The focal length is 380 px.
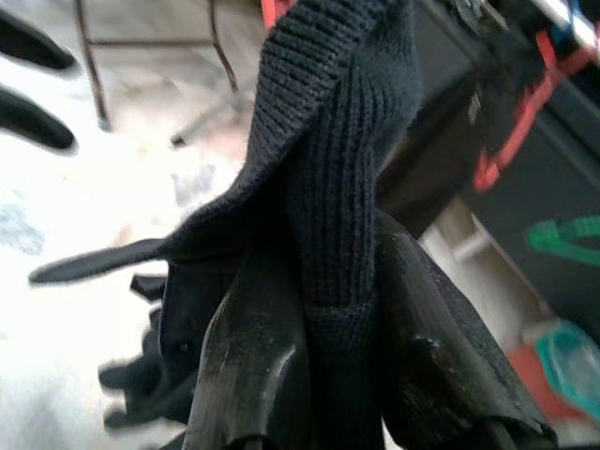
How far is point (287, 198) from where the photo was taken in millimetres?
65

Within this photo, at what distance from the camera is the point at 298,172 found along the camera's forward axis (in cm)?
6.1

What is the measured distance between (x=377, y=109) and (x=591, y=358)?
119.0 centimetres

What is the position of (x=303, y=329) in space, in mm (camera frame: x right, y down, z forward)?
(1, 17, 59)

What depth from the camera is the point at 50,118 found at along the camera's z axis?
0.770 ft

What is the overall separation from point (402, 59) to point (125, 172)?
3.498 ft

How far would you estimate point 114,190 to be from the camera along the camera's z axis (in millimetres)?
972

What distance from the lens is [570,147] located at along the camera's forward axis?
1017 mm

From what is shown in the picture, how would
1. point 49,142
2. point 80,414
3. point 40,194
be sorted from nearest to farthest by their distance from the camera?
point 49,142 → point 80,414 → point 40,194

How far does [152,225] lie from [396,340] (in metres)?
0.99

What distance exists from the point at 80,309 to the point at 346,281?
90.7cm

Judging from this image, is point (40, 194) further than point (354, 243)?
Yes

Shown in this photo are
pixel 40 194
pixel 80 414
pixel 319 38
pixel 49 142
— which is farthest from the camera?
pixel 40 194

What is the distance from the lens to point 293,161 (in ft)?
0.20

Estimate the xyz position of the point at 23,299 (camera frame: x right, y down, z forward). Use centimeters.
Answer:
(-56.9, 16.0, 77.9)

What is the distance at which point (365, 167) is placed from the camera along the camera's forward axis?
6.0 centimetres

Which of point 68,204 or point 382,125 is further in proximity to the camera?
point 68,204

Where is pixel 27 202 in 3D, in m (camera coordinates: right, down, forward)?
(-0.630, -0.047, 0.874)

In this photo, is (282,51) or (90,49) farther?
(90,49)

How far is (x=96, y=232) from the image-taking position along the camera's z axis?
901 millimetres

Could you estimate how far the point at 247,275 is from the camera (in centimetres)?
6.7
